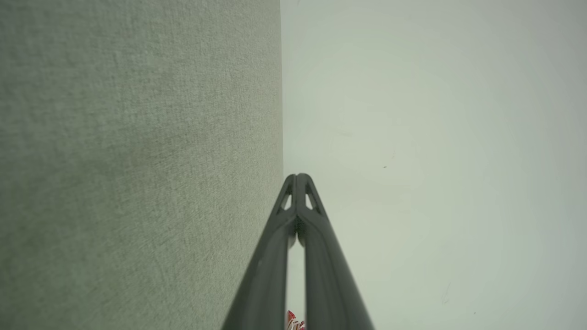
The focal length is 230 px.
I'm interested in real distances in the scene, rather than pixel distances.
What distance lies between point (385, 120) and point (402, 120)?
2.8 centimetres

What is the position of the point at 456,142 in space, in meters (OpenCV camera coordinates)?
(0.289, -0.028, 0.381)

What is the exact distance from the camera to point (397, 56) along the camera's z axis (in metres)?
0.371

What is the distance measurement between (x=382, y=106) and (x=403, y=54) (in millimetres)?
89

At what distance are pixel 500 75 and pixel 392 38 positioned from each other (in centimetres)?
17.9

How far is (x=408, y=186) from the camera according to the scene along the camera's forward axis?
0.414 metres

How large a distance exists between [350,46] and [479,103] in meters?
0.233

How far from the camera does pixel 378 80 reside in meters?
0.384

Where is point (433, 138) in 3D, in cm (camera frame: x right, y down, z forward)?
(25.0, -3.4, 38.7)

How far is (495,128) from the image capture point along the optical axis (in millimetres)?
357

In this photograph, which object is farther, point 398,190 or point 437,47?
point 398,190

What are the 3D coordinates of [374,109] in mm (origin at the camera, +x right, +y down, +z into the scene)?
(149, -86, 396)

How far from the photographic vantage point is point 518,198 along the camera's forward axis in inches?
16.33

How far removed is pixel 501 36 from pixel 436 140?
18.4 centimetres

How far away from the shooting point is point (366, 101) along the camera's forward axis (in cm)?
39.5

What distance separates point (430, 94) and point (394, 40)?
110mm

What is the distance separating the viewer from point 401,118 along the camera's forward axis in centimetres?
39.1

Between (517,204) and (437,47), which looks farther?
(517,204)

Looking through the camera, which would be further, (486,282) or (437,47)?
(486,282)

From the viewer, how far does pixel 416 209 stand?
42.0cm

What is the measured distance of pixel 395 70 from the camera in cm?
37.6
